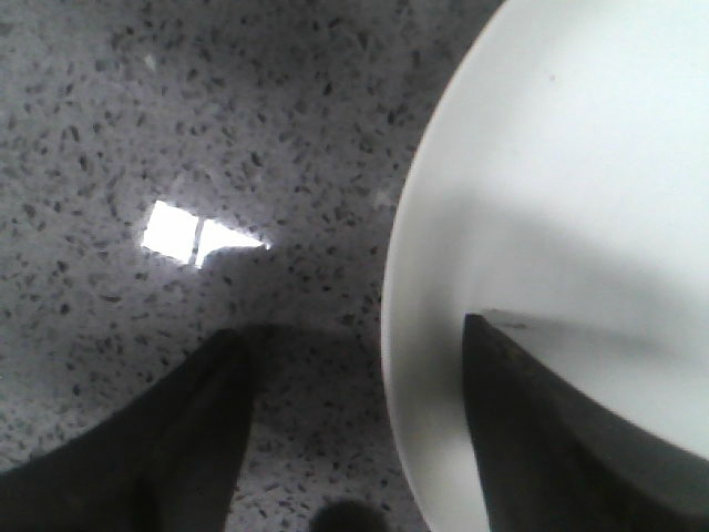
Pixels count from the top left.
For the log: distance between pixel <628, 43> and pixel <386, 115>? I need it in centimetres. 5.5
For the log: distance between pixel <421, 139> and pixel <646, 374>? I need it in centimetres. 7.9
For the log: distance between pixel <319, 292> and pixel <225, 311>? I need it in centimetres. 2.2
